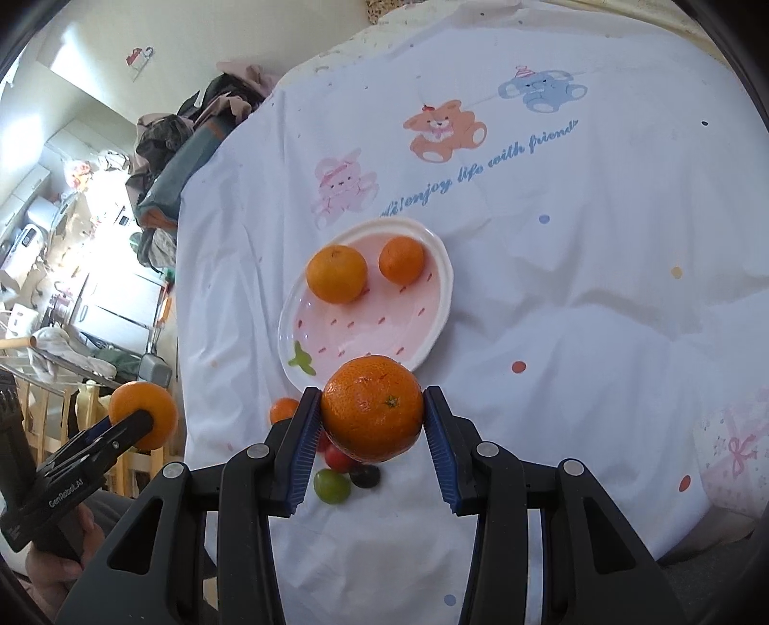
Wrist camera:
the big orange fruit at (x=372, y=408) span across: 3.8 cm
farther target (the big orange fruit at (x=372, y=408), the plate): The plate
